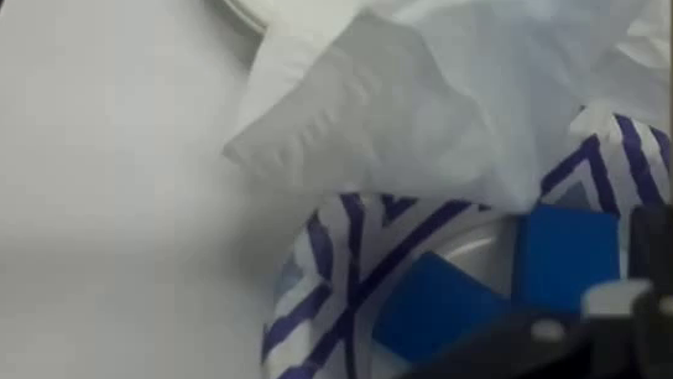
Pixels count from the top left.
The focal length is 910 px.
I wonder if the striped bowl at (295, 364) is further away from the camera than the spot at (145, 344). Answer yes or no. no
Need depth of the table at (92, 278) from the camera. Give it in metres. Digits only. 0.281
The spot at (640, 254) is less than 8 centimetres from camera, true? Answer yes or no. no
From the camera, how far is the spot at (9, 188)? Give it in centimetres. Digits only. 29.4
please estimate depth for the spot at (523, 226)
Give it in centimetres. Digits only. 27.0
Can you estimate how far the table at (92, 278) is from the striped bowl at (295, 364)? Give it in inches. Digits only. 3.1
